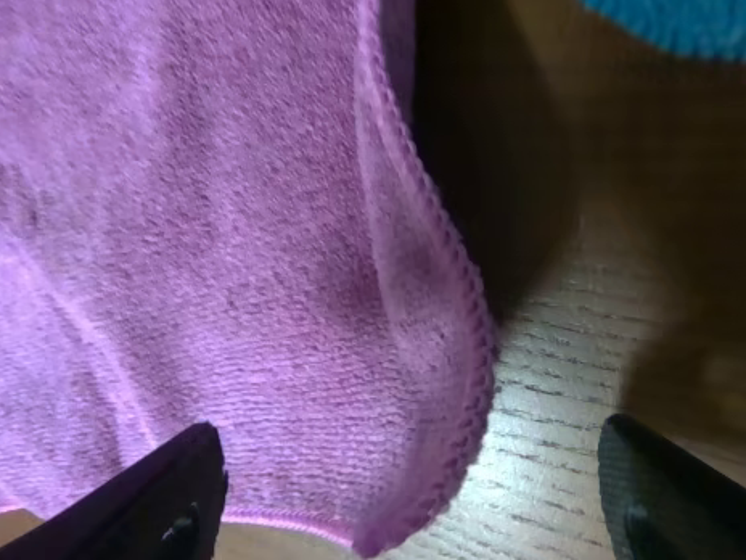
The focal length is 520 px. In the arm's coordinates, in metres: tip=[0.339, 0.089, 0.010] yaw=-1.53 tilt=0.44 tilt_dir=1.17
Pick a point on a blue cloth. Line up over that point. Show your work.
Blue cloth: pixel (717, 20)
Where the gripper would land: (420, 431)
Error right in the picture ~ 0.043 m
Error up in the picture ~ 0.073 m
Picture right, in the arm's axes = (cos(yaw), sin(yaw)) = (cos(-1.53), sin(-1.53)) = (0.041, -0.999)
Picture up, in the arm's axes = (-sin(yaw), cos(yaw)) = (0.999, 0.041)
Move = error right * picture right + error up * picture up = 0.043 * (0.041, -0.999) + 0.073 * (0.999, 0.041) = (0.075, -0.040) m
Goal = tip + move = (0.339, 0.089) + (0.075, -0.040) = (0.414, 0.049) m
Distance to move = sqrt(0.075**2 + (-0.040)**2) = 0.085 m
Already lined up (within 0.02 m)? 0.085 >= 0.02, so no
